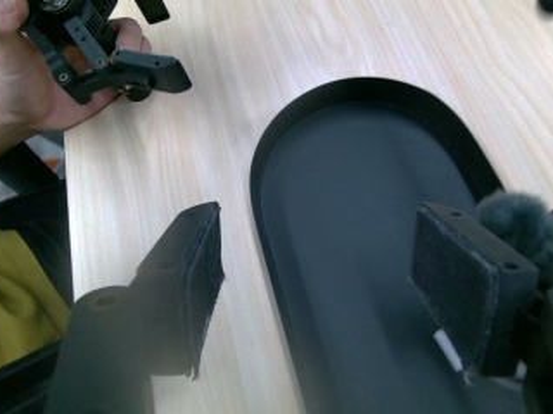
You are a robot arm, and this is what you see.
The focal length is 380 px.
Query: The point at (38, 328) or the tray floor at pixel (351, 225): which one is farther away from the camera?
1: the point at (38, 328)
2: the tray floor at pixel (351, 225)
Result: 1
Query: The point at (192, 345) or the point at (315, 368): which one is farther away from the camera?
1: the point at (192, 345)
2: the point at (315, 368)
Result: 2
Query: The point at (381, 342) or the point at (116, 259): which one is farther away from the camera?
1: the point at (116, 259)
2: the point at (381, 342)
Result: 1
